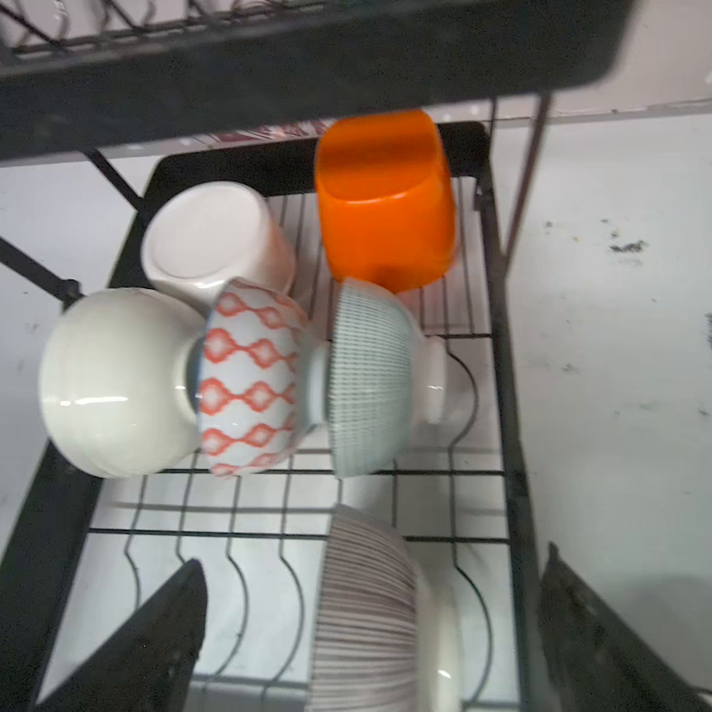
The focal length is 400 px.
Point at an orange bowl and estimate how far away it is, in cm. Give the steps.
Pixel: (385, 204)
Endpoints: (319, 212), (452, 194)
Apparent span = sqrt((452 - 319)^2 + (212 - 194)^2) = 134 px
Physical span ≈ 8.9 cm
Distance from the camera = focal length * physical span / apparent span = 400 * 8.9 / 134 = 26.6 cm
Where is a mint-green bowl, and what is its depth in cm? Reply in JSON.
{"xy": [371, 375], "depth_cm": 19.2}
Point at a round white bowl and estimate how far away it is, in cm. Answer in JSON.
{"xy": [115, 382], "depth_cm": 21.3}
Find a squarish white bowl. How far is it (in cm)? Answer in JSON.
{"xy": [213, 240], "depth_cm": 29.1}
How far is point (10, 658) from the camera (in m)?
0.222
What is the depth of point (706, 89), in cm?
38.7
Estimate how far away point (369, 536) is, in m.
0.179
